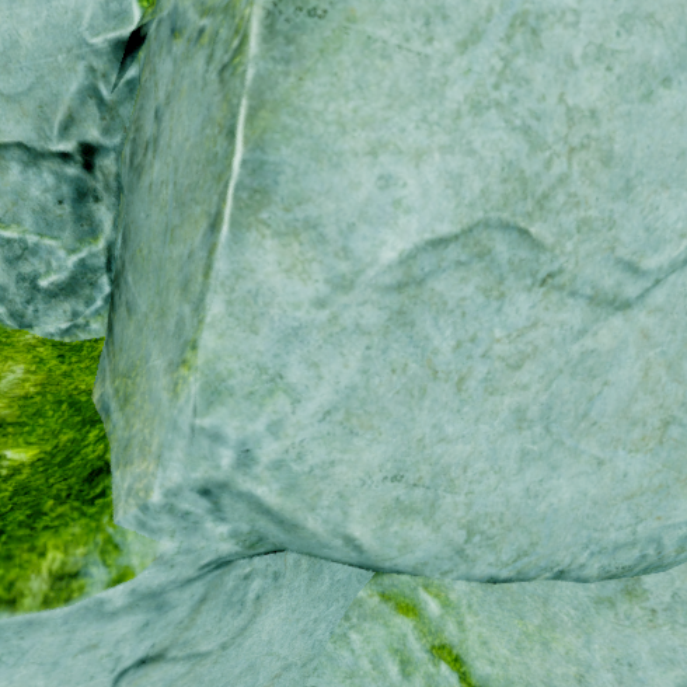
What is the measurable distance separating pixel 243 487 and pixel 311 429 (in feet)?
0.38

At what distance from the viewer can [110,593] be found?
59cm

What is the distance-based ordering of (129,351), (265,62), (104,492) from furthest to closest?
(129,351) > (104,492) > (265,62)

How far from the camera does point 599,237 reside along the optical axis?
24.5 inches

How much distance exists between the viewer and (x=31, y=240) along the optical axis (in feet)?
2.82

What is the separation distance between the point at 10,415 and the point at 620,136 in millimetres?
1014

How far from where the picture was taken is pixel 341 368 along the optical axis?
556 mm

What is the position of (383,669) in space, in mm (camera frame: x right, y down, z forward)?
(86, 721, 998)

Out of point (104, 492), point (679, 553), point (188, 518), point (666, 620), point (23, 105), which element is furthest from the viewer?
point (666, 620)

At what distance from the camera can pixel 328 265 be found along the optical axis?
0.53 metres

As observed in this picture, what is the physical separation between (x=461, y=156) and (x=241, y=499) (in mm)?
507

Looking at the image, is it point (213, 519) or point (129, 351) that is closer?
point (213, 519)

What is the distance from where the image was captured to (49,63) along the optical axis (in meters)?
0.77

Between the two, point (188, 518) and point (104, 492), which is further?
point (104, 492)

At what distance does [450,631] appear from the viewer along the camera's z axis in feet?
3.33

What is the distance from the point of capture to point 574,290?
64cm

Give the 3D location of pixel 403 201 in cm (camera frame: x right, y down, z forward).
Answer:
(7, -17, 52)

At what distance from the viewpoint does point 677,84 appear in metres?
0.59

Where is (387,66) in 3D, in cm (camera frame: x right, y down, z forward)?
(5, -31, 51)

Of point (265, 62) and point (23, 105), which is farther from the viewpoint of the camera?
point (23, 105)

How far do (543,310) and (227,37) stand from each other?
53 cm

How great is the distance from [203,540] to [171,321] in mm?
306

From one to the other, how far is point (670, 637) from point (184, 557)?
0.96 metres
